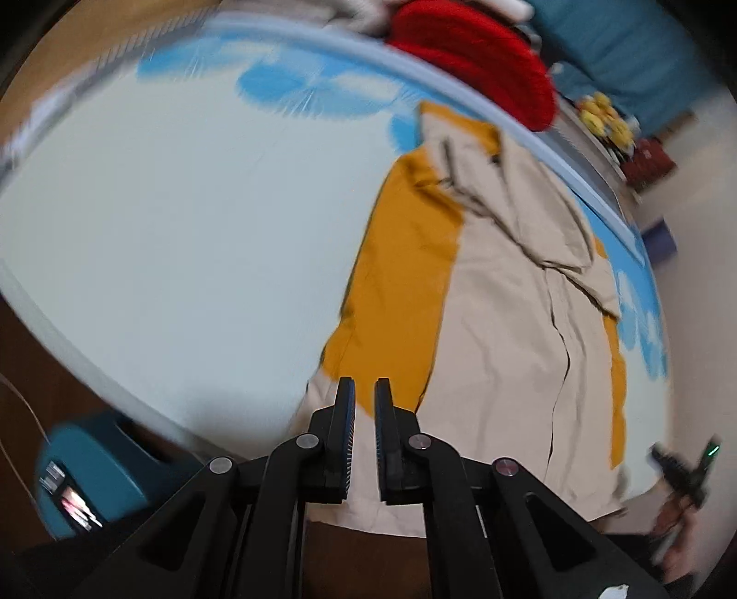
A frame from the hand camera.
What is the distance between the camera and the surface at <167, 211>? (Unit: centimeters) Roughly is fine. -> It's roughly 22 cm from the lens.
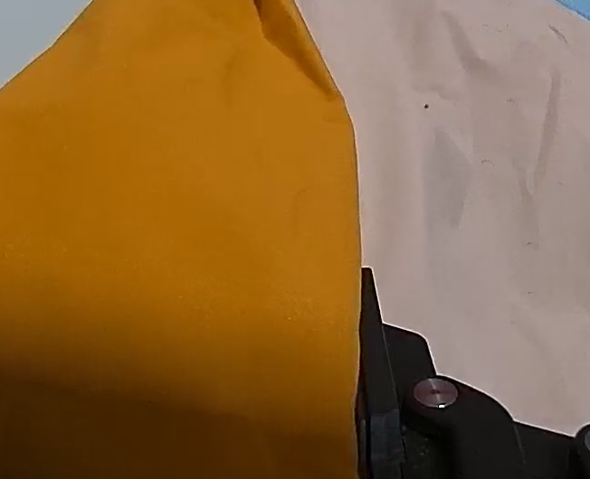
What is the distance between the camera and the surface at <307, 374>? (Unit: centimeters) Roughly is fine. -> It's roughly 7 cm from the lens.
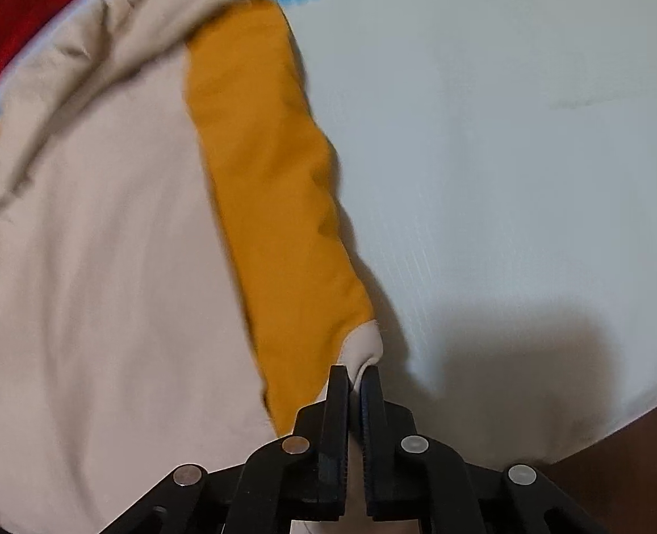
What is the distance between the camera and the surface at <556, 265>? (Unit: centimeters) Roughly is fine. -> It's roughly 16 cm from the lens.
